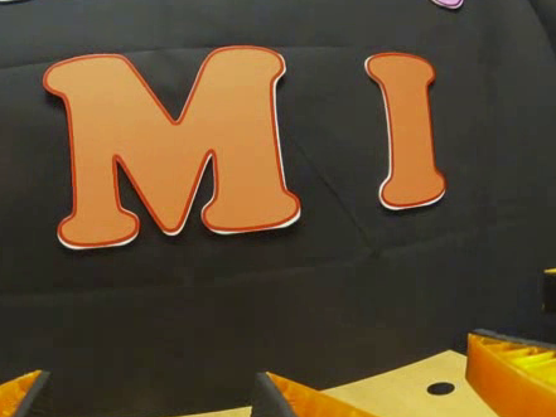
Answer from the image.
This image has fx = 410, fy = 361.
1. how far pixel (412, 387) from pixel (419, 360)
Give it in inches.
approx. 5.1 in
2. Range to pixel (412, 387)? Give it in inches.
approx. 27.2 in
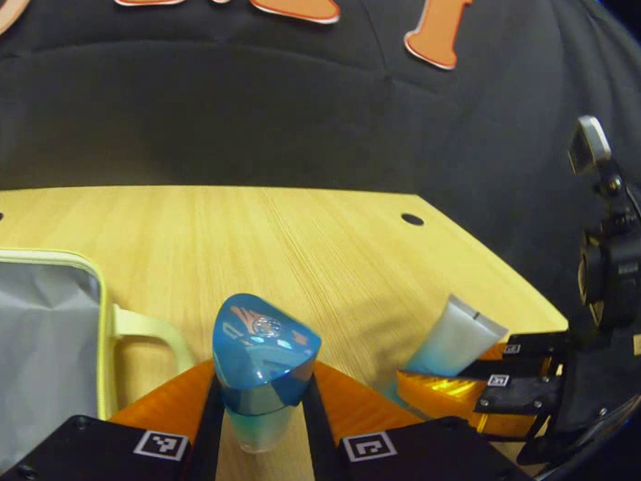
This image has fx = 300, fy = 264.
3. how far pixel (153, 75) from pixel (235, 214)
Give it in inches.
approx. 12.8 in
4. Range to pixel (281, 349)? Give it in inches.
approx. 4.0 in
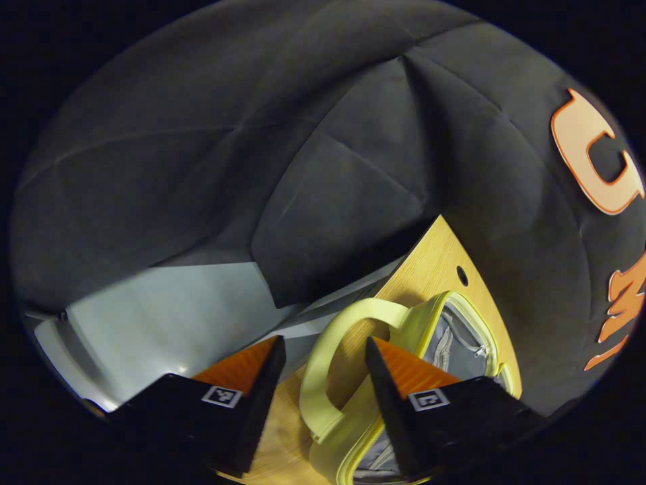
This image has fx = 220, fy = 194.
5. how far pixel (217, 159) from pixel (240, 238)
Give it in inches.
approx. 15.6 in
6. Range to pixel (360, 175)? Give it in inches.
approx. 22.0 in
